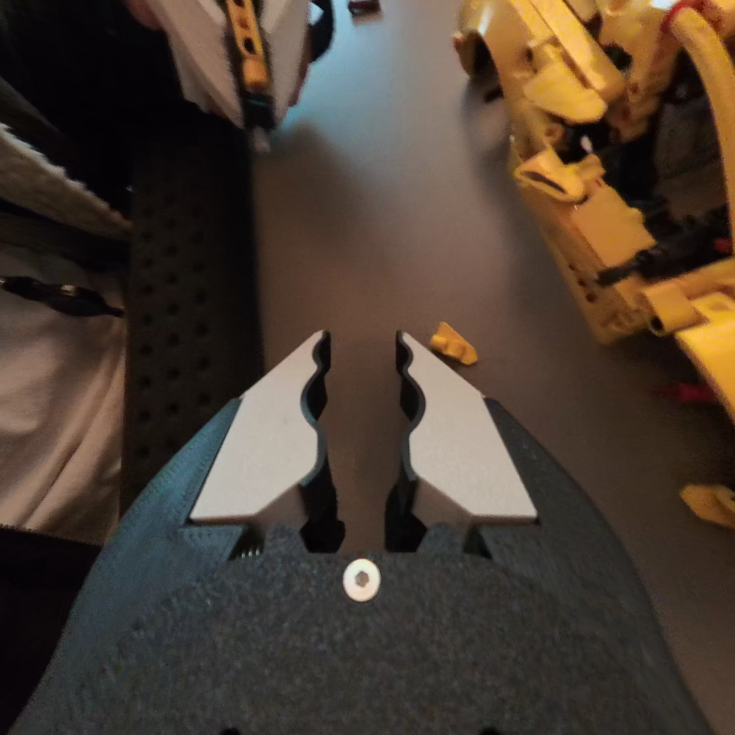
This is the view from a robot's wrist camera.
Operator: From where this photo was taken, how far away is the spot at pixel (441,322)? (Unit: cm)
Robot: Looks like 15.6 centimetres.
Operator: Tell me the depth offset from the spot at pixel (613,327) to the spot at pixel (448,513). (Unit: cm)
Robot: Estimated -5.0 centimetres.
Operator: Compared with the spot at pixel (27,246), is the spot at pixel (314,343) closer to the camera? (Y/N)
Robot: Y.
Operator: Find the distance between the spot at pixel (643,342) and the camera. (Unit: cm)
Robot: 12.6 centimetres, roughly.
